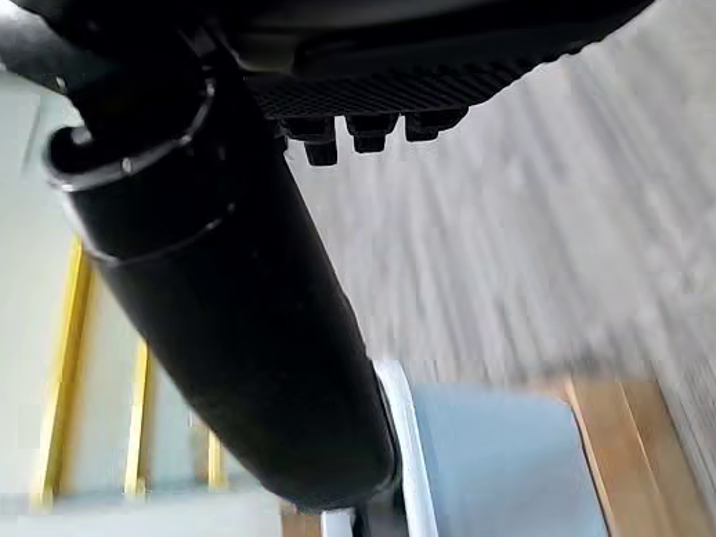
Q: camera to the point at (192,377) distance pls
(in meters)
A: Approximately 0.059 meters
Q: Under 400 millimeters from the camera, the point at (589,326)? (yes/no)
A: No
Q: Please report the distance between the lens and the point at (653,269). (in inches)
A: Approximately 28.9 inches
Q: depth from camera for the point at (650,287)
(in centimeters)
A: Approximately 73.9 centimeters
